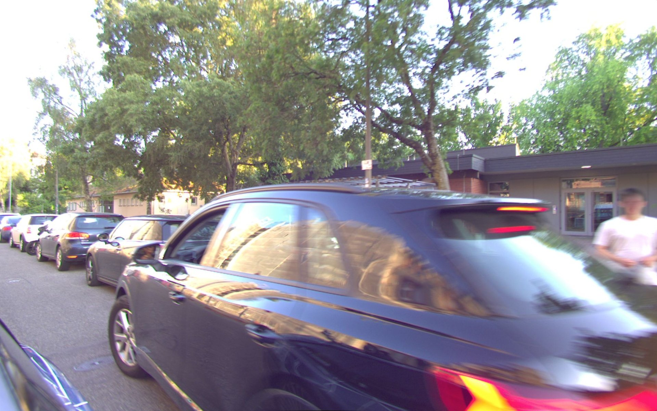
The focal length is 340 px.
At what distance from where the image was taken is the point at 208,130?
13.1m

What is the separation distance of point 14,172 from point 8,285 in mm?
71606

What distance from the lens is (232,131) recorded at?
15.1 metres

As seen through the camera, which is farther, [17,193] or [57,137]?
[17,193]

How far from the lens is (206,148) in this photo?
13413 mm

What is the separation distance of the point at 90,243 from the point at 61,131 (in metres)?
24.4

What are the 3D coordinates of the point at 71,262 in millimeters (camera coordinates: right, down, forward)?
(-6377, 1438, 8621)

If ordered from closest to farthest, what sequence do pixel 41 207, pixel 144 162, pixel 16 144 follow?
pixel 144 162 < pixel 41 207 < pixel 16 144

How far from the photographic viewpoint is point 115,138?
525 inches

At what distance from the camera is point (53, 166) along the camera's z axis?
91.5 ft

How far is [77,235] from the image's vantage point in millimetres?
8424

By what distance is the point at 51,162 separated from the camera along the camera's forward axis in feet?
82.6

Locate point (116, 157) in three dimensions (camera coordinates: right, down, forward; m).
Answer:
(-8.74, -1.93, 14.45)

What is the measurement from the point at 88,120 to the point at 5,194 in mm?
62807

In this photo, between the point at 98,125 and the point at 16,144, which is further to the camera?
the point at 16,144

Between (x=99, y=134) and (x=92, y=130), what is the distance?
0.65 m

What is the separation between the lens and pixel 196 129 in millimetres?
12731

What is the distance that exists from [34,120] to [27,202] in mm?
34653

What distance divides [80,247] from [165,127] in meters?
8.49

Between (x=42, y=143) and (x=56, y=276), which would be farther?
(x=42, y=143)

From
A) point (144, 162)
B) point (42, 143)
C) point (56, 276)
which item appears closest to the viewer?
point (56, 276)

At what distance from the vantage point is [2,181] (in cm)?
5693

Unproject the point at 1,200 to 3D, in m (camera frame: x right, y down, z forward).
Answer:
(-56.19, -0.71, 59.55)
